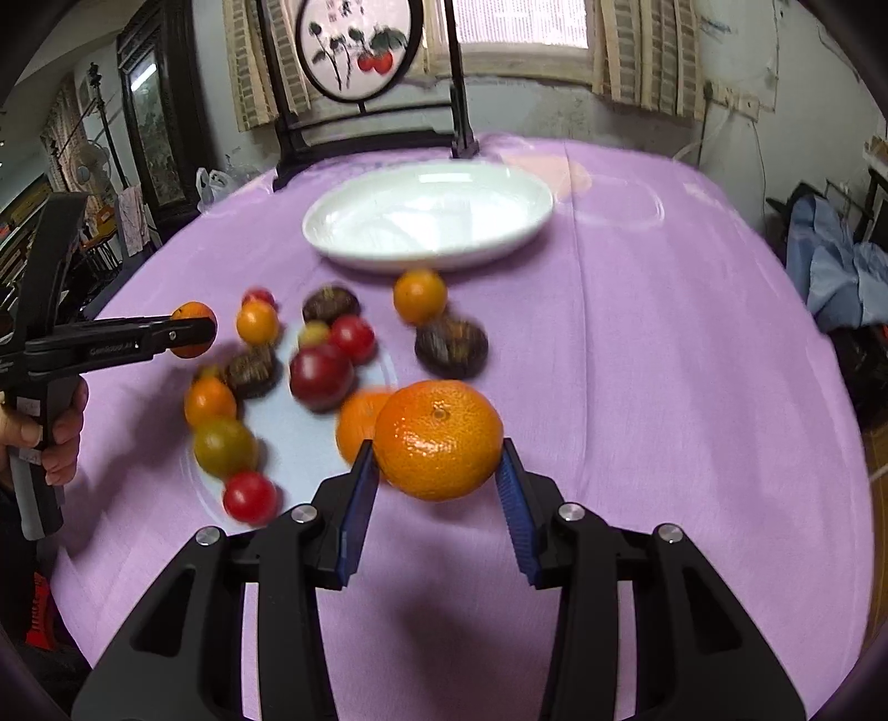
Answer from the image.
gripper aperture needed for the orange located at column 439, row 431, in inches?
It measures about 1.6 inches.
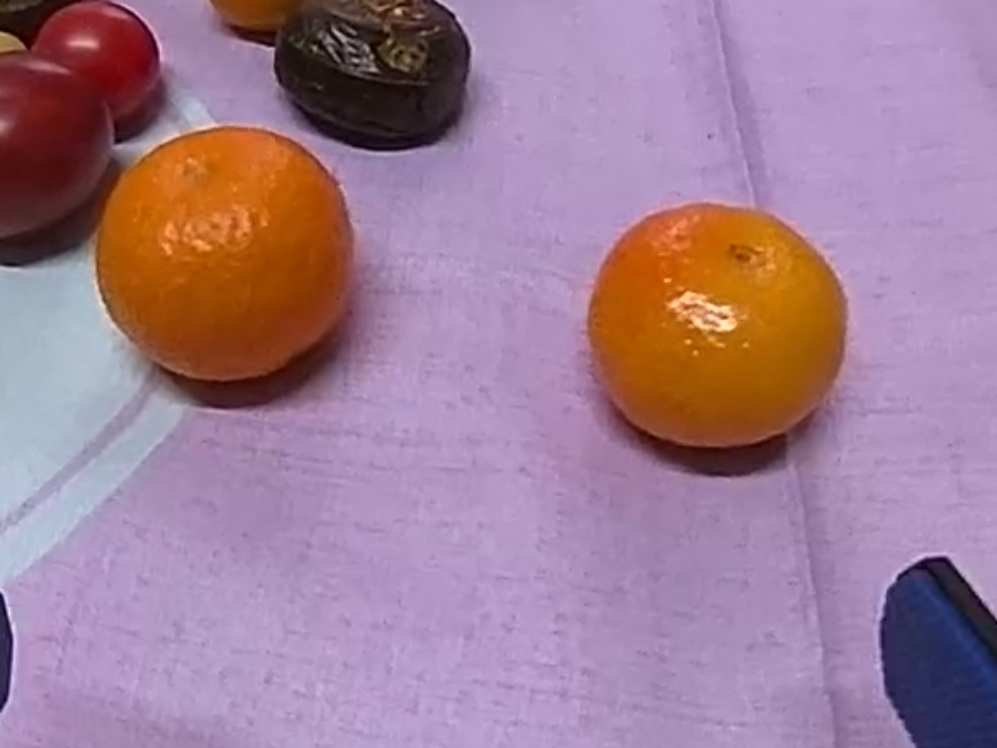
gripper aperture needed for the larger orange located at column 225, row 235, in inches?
It measures about 1.7 inches.
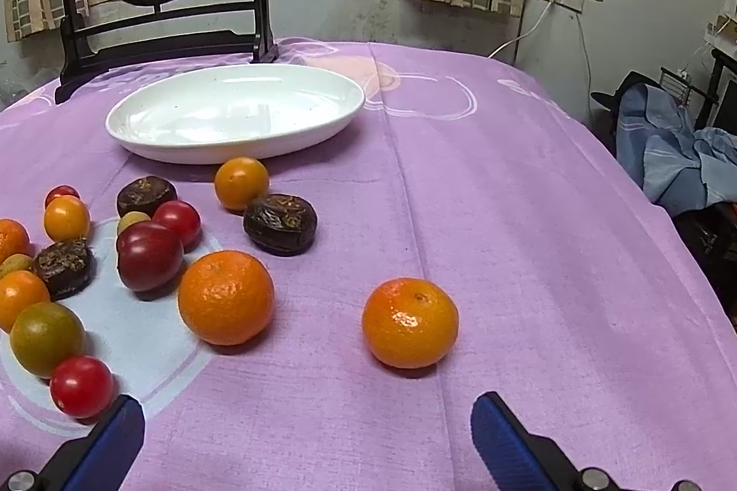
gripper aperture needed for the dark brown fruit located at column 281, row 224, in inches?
It measures about 1.7 inches.
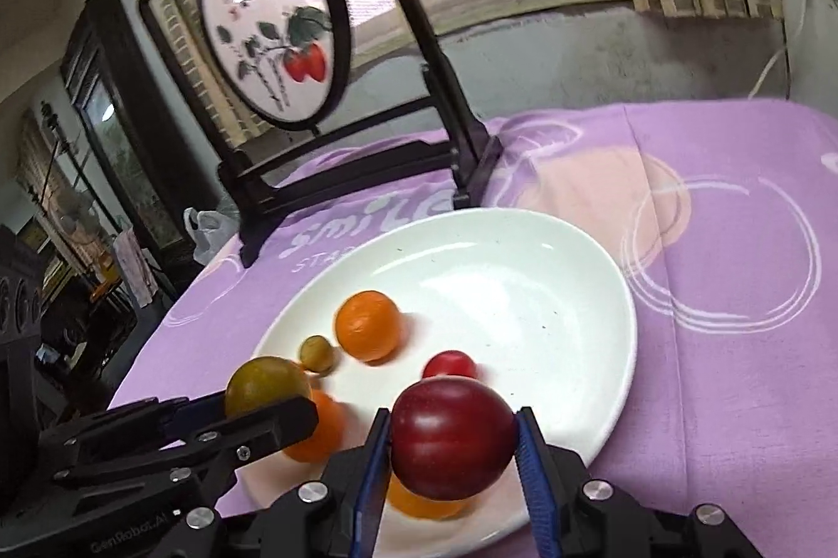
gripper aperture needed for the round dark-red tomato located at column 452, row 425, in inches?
It measures about 1.4 inches.
